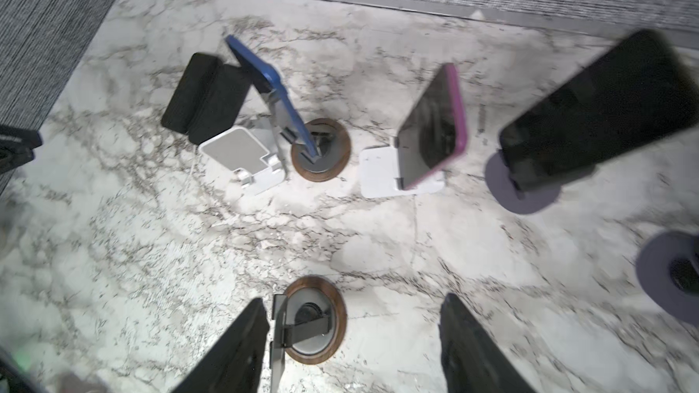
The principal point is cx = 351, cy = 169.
Q: Where in 3D space is the dark phone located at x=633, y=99, relative to the camera? Use the camera axes x right, y down, z forward and give the answer in centimeters.
A: (20.2, -4.2, 18.2)
